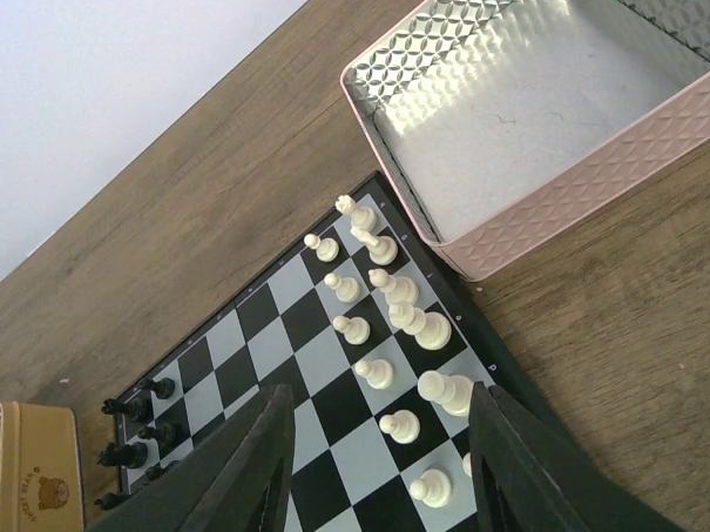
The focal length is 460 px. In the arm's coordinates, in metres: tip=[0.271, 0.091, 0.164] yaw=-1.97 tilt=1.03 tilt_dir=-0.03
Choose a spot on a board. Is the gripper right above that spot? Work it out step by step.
Board: pixel (252, 356)
Going straight down, the gripper lands at: (551, 457)
Gap right in the image ≈ -0.178 m
Gap up in the image ≈ 0.066 m
Image right, in the arm's axes = (cos(yaw), sin(yaw)) = (cos(-1.97), sin(-1.97)) = (-0.389, -0.921)
Image up, in the arm's axes = (-sin(yaw), cos(yaw)) = (0.921, -0.389)
Move = gap right × image right + gap up × image up = -0.178 × (-0.389, -0.921) + 0.066 × (0.921, -0.389) = (0.130, 0.138) m
New position = tip + move = (0.271, 0.091) + (0.130, 0.138) = (0.401, 0.229) m
Length of the move = √(0.130² + 0.138²) = 0.190 m
Lined up (within 0.02 m)? 0.190 ≥ 0.02, so no
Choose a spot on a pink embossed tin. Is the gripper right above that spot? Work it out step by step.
Pink embossed tin: pixel (540, 98)
Going straight down, the gripper lands at: (551, 457)
Gap right in the image ≈ 0.030 m (measured in the arm's xy plane; from this camera angle, the point appears left of the landing spot)
Gap up in the image ≈ 0.202 m
Image right, in the arm's axes = (cos(yaw), sin(yaw)) = (cos(-1.97), sin(-1.97)) = (-0.389, -0.921)
Image up, in the arm's axes = (-sin(yaw), cos(yaw)) = (0.921, -0.389)
Move = gap right × image right + gap up × image up = 0.030 × (-0.389, -0.921) + 0.202 × (0.921, -0.389) = (0.174, -0.106) m
New position = tip + move = (0.271, 0.091) + (0.174, -0.106) = (0.445, -0.015) m
Length of the move = √(0.174² + (-0.106)²) = 0.204 m
Lined up (within 0.02 m)? 0.204 ≥ 0.02, so no
